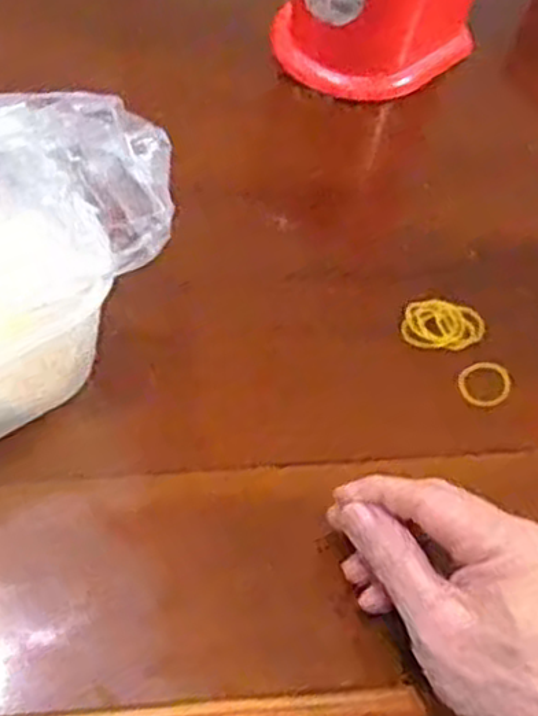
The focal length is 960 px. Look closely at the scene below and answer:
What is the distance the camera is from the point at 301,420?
1.03 metres

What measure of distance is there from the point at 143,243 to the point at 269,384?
0.63m

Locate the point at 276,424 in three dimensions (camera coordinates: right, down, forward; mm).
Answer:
(6, 70, 1042)

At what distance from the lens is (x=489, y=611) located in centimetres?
41.2

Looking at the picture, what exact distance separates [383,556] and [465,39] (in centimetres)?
40.8

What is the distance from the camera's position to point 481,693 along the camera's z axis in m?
0.41

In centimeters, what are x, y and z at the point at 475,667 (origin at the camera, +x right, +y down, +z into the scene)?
(8.2, 12.4, 40.9)

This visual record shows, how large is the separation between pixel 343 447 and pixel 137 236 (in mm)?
642

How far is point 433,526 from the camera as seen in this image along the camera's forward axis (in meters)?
0.44

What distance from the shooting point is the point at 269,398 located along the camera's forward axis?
103.6 cm

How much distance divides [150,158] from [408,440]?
0.63m

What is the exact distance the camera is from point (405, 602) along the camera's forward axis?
1.405ft

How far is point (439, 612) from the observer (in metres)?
0.42

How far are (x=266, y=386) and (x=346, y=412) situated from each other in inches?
3.45

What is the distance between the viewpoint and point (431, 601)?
1.382 feet

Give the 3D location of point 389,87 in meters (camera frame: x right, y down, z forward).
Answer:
(0.084, -0.193, 0.683)

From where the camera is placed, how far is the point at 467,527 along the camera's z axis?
43.1 centimetres
